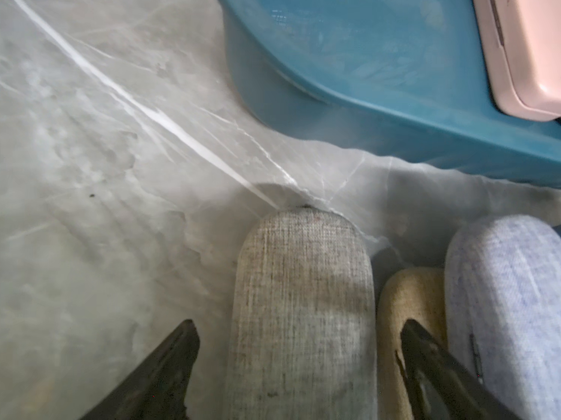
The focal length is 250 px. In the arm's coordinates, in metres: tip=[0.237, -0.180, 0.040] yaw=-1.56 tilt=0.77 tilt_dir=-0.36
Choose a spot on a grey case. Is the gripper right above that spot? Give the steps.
Grey case: pixel (302, 282)
Going straight down, the gripper lands at: (298, 335)
Offset right in the image ≈ -0.001 m
Offset up in the image ≈ 0.019 m
Image right, in the arm's axes = (cos(yaw), sin(yaw)) = (cos(-1.56), sin(-1.56)) = (0.011, -1.000)
Image up, in the arm's axes = (-sin(yaw), cos(yaw)) = (1.000, 0.011)
Move = offset right × image right + offset up × image up = -0.001 × (0.011, -1.000) + 0.019 × (1.000, 0.011) = (0.019, 0.001) m
New position = tip + move = (0.237, -0.180) + (0.019, 0.001) = (0.256, -0.179) m
Distance to move = √(0.019² + 0.001²) = 0.019 m
Lined up (within 0.02 m)? 0.019 < 0.02, so yes
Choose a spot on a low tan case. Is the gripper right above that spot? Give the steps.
Low tan case: pixel (407, 294)
Going straight down, the gripper lands at: (298, 335)
Offset right in the image ≈ 0.057 m
Offset up in the image ≈ 0.010 m
Image right, in the arm's axes = (cos(yaw), sin(yaw)) = (cos(-1.56), sin(-1.56)) = (0.011, -1.000)
Image up, in the arm's axes = (-sin(yaw), cos(yaw)) = (1.000, 0.011)
Move = offset right × image right + offset up × image up = 0.057 × (0.011, -1.000) + 0.010 × (1.000, 0.011) = (0.011, -0.057) m
New position = tip + move = (0.237, -0.180) + (0.011, -0.057) = (0.248, -0.237) m
Distance to move = √(0.011² + (-0.057)²) = 0.058 m
Lined up (within 0.02 m)? 0.058 ≥ 0.02, so no
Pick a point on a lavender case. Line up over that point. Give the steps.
Lavender case: pixel (516, 302)
Going straight down, the gripper lands at: (298, 335)
Offset right in the image ≈ 0.066 m
Offset up in the image ≈ 0.012 m
Image right, in the arm's axes = (cos(yaw), sin(yaw)) = (cos(-1.56), sin(-1.56)) = (0.011, -1.000)
Image up, in the arm's axes = (-sin(yaw), cos(yaw)) = (1.000, 0.011)
Move = offset right × image right + offset up × image up = 0.066 × (0.011, -1.000) + 0.012 × (1.000, 0.011) = (0.013, -0.066) m
New position = tip + move = (0.237, -0.180) + (0.013, -0.066) = (0.250, -0.246) m
Distance to move = √(0.013² + (-0.066)²) = 0.067 m
Already lined up (within 0.02 m)? 0.067 ≥ 0.02, so no
